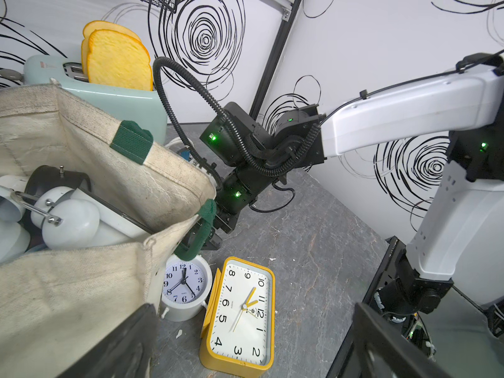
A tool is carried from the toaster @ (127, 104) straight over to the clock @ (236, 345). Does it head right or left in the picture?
right
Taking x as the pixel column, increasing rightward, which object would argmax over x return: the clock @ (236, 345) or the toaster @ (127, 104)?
the clock
